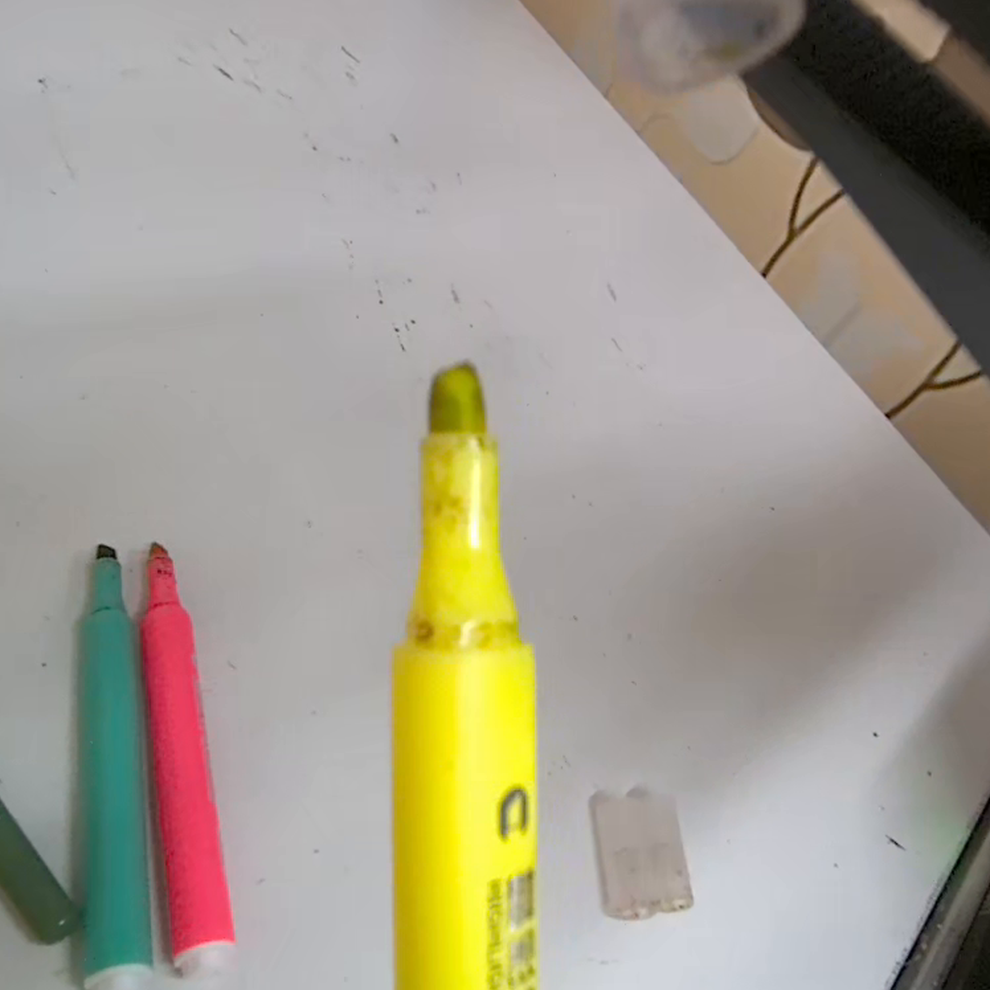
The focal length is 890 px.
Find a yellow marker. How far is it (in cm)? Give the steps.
Location: (466, 663)
Edges: (395, 891), (533, 890)
Span in pixels = sqrt((533 - 395)^2 + (891 - 890)^2) = 138 px
Real span ≈ 1.2 cm
Depth = focal length * real span / span in pixels = 890 * 1.2 / 138 = 7.7 cm
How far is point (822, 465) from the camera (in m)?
0.51
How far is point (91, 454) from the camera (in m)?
0.29
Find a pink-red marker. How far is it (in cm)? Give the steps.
Location: (184, 784)
Edges: (161, 545), (205, 973)
Span in pixels = sqrt((205 - 161)^2 + (973 - 545)^2) = 430 px
Real span ≈ 11.8 cm
Depth = focal length * real span / span in pixels = 890 * 11.8 / 430 = 24.4 cm
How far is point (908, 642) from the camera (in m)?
0.46
